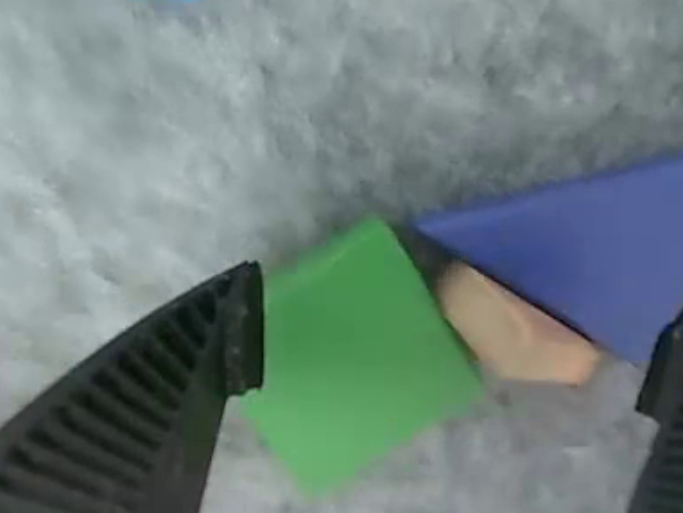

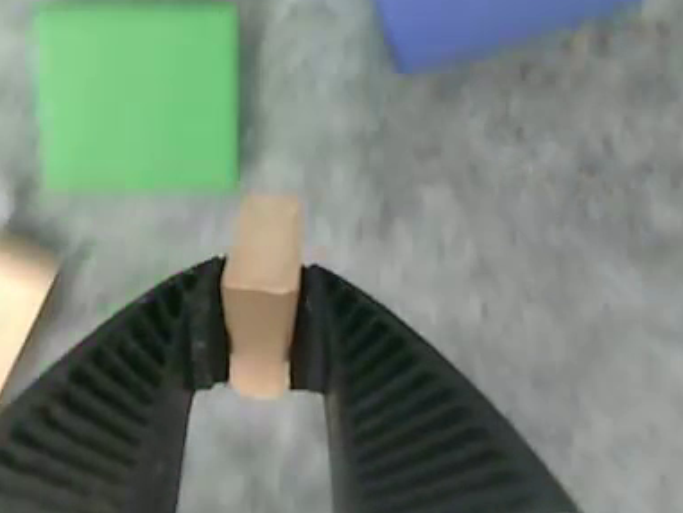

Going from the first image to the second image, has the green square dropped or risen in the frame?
risen

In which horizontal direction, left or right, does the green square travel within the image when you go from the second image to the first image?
right

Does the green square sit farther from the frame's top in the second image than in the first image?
no

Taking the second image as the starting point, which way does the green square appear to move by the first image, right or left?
right

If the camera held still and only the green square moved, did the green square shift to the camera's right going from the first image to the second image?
no

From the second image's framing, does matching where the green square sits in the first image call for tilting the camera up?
yes

